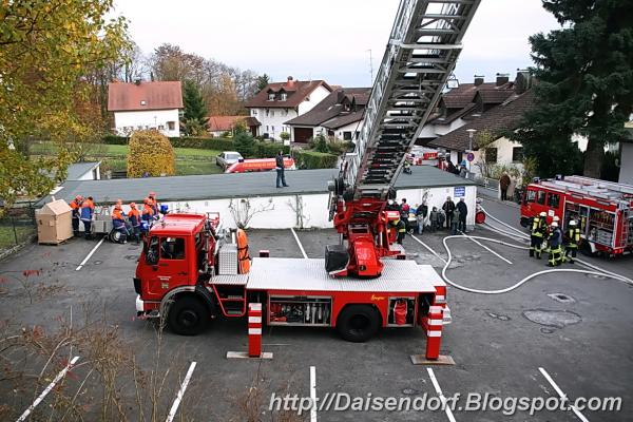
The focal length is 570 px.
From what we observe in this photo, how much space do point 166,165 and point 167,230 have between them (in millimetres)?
21736

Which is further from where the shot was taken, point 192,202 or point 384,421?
point 192,202

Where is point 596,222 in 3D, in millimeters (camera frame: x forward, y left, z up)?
(18844, -9224, -365)

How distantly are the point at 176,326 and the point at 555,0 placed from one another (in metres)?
22.7

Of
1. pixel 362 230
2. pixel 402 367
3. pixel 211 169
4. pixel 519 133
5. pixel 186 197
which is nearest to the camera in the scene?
pixel 402 367

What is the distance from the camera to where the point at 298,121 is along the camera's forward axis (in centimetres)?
5762

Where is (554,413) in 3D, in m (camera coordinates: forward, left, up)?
(9.52, -3.96, -3.36)

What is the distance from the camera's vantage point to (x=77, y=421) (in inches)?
332

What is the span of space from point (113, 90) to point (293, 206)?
44720 mm

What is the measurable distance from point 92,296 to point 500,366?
391 inches

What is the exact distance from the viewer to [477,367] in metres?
11.1

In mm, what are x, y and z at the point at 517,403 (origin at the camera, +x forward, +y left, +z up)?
(9797, -3441, -3296)

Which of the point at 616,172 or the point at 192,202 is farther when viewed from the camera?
the point at 616,172

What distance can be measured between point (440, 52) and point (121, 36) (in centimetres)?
578

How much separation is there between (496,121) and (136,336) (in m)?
29.5

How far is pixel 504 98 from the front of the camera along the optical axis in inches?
1628

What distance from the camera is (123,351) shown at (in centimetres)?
937

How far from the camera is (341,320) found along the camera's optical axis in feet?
39.4

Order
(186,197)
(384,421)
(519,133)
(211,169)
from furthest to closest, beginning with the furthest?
(211,169), (519,133), (186,197), (384,421)

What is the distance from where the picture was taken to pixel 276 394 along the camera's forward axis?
391 inches

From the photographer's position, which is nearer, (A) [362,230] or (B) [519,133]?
(A) [362,230]

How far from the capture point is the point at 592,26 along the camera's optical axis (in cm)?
2352

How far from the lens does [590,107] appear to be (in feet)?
80.3
